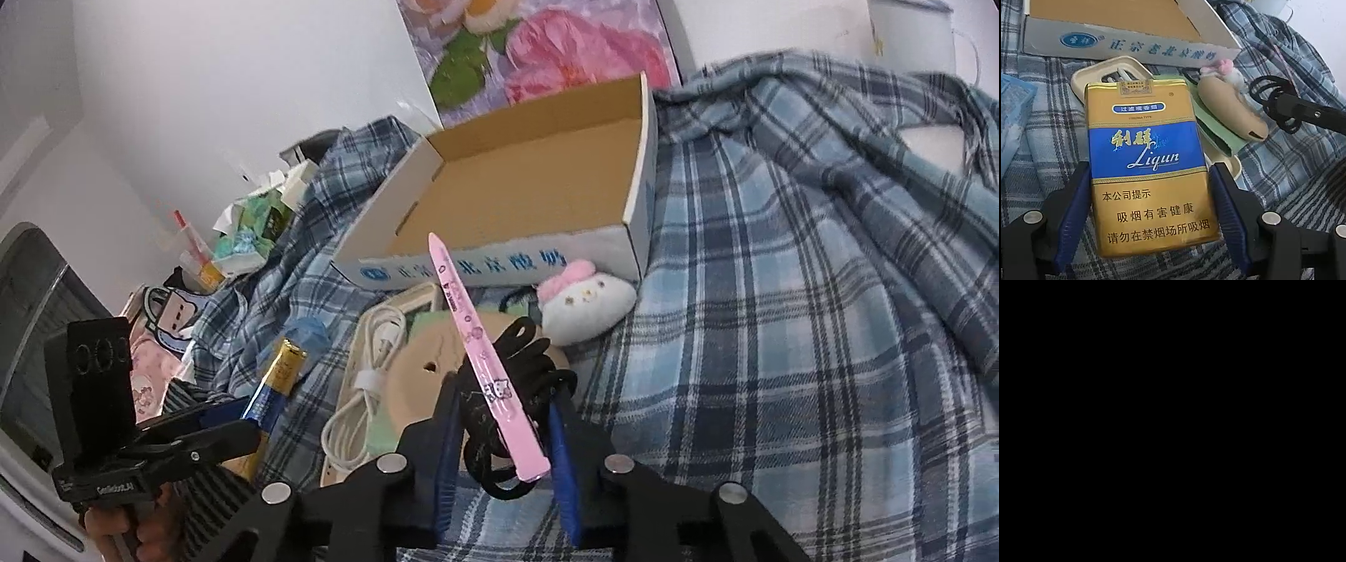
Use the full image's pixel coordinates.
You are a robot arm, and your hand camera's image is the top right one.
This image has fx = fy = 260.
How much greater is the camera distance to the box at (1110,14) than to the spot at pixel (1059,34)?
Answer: 91 mm
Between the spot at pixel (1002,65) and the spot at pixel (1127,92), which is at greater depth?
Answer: the spot at pixel (1002,65)
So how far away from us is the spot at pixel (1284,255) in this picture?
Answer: 67 mm
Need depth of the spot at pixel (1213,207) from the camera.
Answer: 119 mm
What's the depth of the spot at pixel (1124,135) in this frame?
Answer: 123 mm
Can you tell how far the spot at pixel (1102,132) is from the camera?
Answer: 122 mm
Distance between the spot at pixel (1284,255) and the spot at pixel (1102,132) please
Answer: 95 mm
